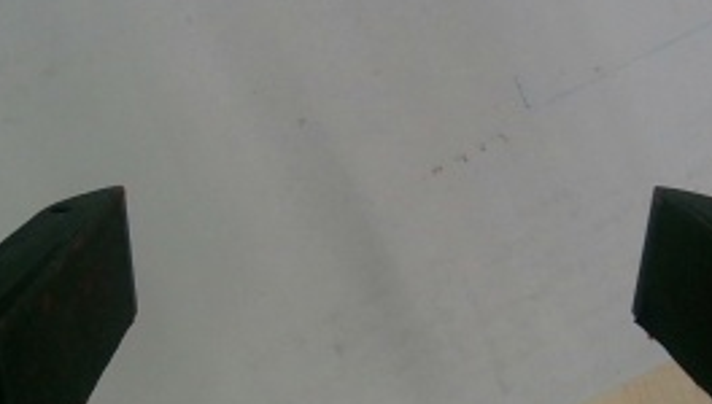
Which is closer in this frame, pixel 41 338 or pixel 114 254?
pixel 41 338

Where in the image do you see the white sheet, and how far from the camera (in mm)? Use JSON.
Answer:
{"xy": [298, 60], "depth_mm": 230}

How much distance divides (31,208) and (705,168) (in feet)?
0.903

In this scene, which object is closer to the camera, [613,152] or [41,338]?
[41,338]

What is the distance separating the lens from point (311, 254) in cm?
23.7

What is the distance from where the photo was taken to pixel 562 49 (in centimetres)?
24.0

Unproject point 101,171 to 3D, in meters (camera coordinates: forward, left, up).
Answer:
(0.226, 0.101, 0.012)

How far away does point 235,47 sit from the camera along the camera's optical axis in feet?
0.744

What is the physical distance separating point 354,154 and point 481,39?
2.73 inches

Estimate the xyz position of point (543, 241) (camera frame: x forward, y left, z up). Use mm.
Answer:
(246, -77, -16)

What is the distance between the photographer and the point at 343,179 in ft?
0.772

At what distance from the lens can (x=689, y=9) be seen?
24.4 centimetres

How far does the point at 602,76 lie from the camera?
24.2 cm

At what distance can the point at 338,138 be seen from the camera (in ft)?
0.767

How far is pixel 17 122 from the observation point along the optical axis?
0.221 meters

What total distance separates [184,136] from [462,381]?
151mm

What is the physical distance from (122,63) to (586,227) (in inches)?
7.82
